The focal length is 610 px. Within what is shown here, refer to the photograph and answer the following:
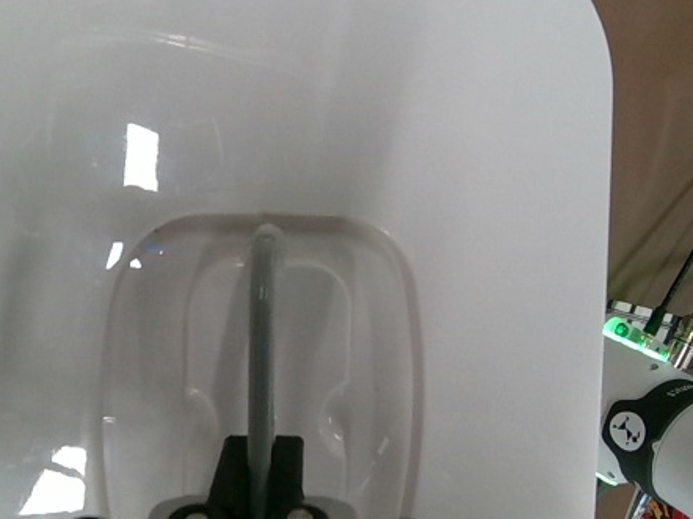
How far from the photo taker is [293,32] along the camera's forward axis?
0.182 metres

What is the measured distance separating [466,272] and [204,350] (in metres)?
0.089

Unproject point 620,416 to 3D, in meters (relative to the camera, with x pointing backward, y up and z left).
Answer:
(-0.619, -0.154, -0.267)

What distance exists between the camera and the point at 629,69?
65.7 centimetres

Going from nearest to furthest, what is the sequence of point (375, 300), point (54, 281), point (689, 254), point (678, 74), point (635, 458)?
point (54, 281) < point (375, 300) < point (635, 458) < point (678, 74) < point (689, 254)

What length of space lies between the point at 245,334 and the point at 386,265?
52 millimetres

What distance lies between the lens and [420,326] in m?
0.206

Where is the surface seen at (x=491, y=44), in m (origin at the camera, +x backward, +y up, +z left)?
(-0.194, 0.068, -0.046)

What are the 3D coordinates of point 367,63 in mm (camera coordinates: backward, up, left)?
(-190, 62, -7)

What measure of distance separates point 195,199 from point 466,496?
13.1 centimetres

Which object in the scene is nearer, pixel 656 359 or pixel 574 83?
pixel 574 83

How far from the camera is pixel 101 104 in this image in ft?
0.573

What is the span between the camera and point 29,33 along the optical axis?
0.163m

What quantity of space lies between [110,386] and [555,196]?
0.505ft

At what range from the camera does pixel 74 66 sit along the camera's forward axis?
17.0 centimetres

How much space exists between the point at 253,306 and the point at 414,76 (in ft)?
0.294

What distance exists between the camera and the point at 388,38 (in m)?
0.189

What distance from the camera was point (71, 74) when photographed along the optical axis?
170 millimetres

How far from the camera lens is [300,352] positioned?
196mm

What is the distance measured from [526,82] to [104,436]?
0.173 m

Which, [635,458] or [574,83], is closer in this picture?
[574,83]

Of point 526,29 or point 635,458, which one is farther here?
point 635,458

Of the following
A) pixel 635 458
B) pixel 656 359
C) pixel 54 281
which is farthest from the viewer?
pixel 656 359
